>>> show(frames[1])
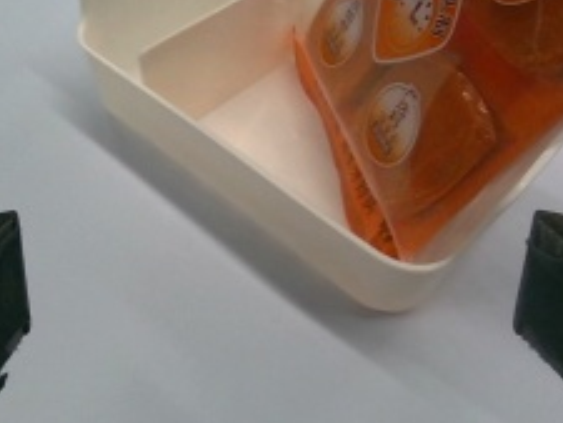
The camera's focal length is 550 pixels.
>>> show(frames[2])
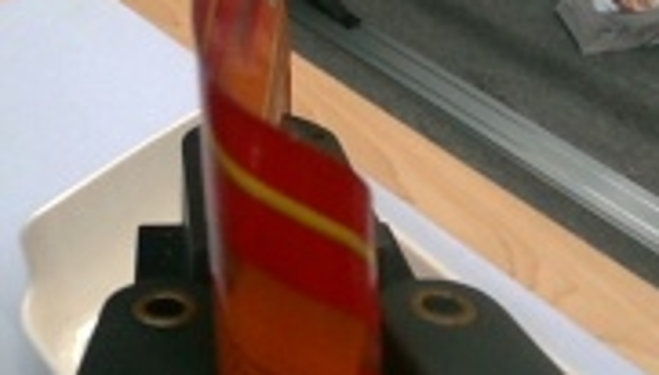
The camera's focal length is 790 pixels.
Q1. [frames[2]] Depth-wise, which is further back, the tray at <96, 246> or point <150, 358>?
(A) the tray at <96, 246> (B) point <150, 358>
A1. A

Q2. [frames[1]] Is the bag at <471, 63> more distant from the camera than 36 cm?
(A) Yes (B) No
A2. B

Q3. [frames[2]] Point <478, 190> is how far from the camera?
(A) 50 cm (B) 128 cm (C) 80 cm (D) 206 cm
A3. A

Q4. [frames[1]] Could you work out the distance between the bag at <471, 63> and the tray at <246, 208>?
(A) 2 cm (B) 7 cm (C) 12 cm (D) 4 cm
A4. C

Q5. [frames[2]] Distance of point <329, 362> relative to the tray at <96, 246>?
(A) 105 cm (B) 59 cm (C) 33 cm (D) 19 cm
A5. C

